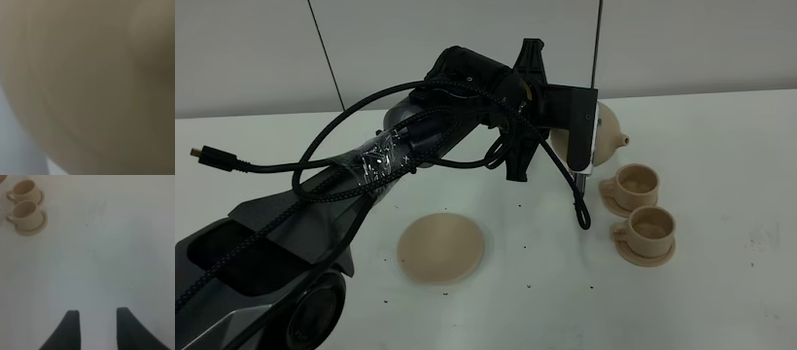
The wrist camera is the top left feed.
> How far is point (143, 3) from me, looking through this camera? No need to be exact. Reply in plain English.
Close to 10 cm.
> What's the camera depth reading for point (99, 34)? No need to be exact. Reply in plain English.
Depth: 10 cm.
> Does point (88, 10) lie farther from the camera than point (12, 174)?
no
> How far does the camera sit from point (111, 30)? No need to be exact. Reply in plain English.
Close to 10 cm.
